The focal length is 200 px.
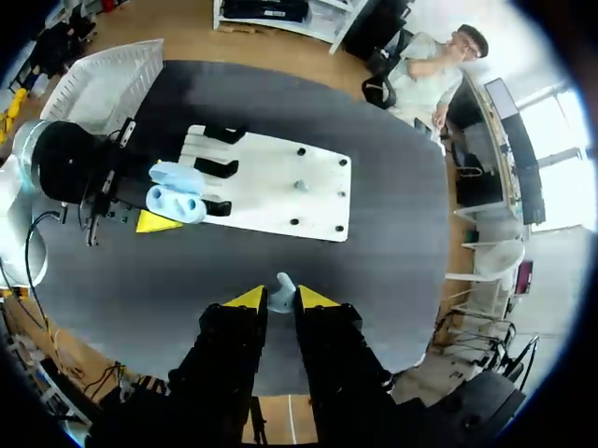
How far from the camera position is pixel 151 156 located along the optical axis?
269mm

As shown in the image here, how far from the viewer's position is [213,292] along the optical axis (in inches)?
10.84

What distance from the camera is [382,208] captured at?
14.38 inches

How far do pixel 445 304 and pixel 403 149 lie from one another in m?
2.210

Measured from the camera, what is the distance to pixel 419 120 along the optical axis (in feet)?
2.435

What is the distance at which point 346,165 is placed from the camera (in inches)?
13.63

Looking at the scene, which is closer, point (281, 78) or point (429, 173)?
point (281, 78)

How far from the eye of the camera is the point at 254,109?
1.057ft

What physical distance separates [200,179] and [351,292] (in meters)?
0.314

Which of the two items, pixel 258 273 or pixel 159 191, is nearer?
pixel 159 191

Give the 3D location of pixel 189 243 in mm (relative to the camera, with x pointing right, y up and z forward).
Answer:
(-151, -39, 274)

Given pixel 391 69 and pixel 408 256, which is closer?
pixel 408 256

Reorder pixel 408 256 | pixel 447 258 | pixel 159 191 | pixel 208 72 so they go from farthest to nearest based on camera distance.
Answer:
1. pixel 447 258
2. pixel 408 256
3. pixel 208 72
4. pixel 159 191

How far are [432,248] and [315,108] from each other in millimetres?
433

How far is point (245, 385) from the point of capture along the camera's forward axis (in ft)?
0.147

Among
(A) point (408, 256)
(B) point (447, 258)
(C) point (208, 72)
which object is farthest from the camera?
(B) point (447, 258)

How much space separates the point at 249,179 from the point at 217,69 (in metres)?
0.273

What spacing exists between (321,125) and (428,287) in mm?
462

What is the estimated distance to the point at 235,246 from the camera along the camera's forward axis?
0.291 m

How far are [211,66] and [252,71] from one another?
3.69 inches

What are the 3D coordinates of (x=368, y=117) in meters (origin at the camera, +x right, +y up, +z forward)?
(0.185, 0.232, 0.387)

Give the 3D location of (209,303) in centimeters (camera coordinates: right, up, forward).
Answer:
(-12.2, -13.5, 27.1)

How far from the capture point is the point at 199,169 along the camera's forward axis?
26.1cm
